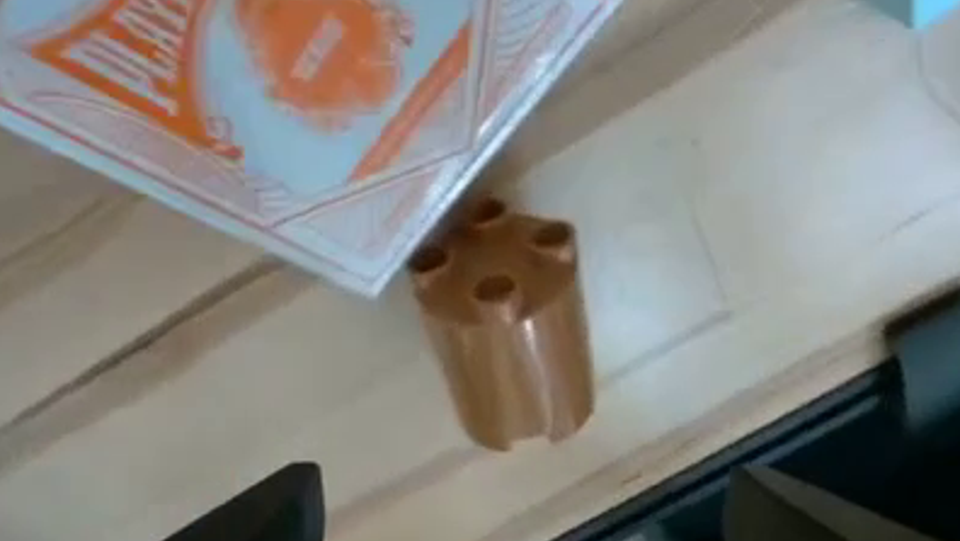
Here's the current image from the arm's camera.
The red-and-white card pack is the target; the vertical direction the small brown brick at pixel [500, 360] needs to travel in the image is up.
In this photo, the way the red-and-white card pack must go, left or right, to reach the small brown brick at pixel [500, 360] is right.
